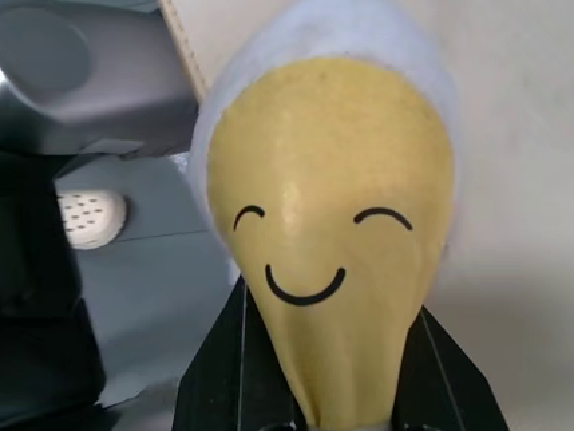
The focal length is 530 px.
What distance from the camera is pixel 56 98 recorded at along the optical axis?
26.8cm

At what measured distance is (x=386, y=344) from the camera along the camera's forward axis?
0.209 feet

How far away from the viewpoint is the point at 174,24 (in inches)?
4.86

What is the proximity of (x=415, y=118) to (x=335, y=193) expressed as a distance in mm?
16

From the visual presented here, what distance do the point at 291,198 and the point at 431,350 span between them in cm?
2.7

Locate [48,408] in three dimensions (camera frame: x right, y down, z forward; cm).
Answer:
(-10.5, 8.5, 22.6)

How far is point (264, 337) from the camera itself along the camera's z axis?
0.07 metres

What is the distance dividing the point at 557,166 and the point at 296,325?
74 millimetres

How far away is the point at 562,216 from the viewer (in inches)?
4.05

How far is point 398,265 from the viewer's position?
0.212 feet

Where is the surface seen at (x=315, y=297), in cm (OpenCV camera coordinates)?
(0.3, 1.0, 6.2)

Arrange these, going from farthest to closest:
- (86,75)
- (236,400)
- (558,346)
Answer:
(86,75)
(558,346)
(236,400)

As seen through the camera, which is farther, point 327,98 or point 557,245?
point 557,245

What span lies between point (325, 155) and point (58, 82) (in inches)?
9.80

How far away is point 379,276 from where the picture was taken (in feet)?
0.21

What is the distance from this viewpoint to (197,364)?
0.07m

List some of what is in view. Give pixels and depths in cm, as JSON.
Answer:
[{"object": "plush egg", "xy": [333, 236], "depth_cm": 6.3}]

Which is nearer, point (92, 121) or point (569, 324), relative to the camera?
point (569, 324)
